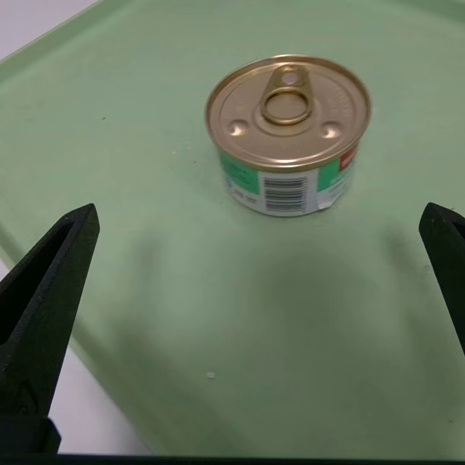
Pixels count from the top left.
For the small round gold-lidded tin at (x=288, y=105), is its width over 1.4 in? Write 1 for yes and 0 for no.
1
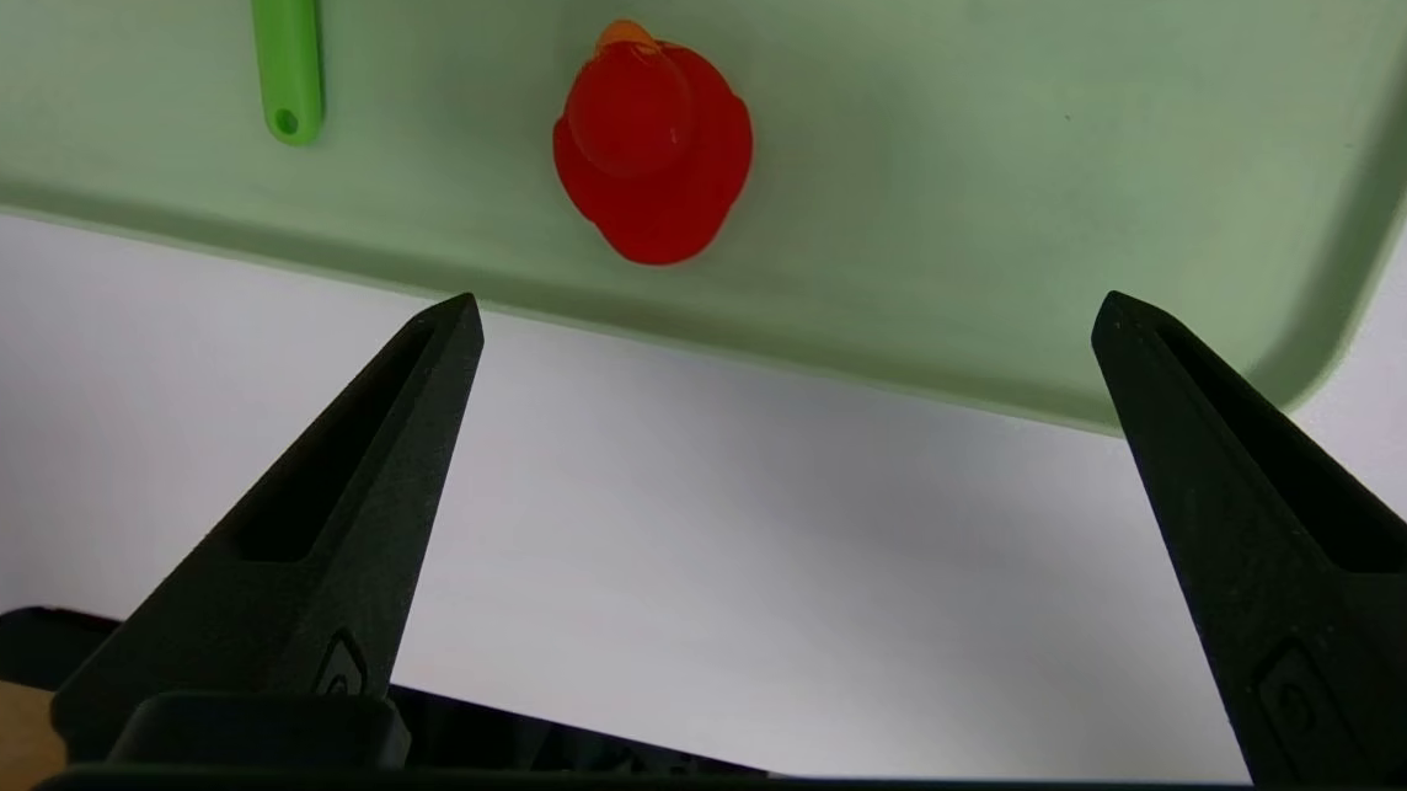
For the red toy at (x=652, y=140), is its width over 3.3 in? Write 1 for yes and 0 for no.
0
